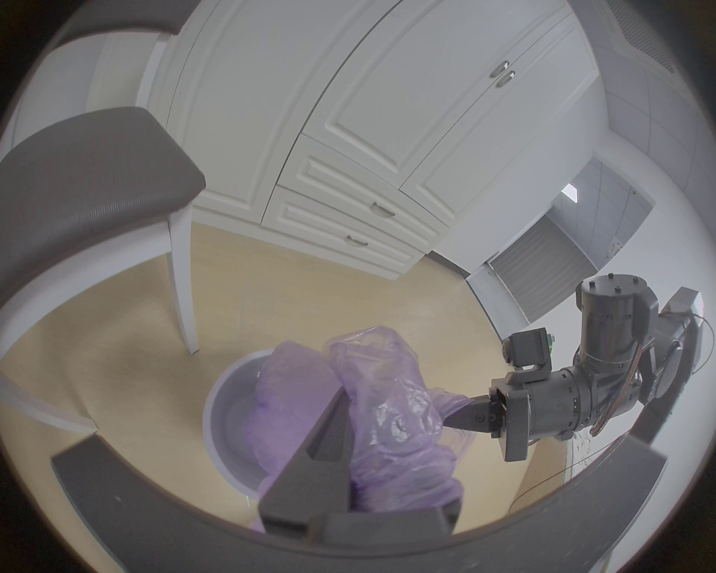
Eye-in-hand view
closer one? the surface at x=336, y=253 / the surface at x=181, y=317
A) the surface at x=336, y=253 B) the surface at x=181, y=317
B) the surface at x=181, y=317
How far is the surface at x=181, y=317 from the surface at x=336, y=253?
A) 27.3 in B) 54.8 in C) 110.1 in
A) 27.3 in
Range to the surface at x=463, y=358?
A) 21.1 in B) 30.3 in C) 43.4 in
C) 43.4 in
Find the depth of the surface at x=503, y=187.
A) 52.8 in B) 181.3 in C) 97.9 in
A) 52.8 in
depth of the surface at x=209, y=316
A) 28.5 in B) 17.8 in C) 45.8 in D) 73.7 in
B) 17.8 in
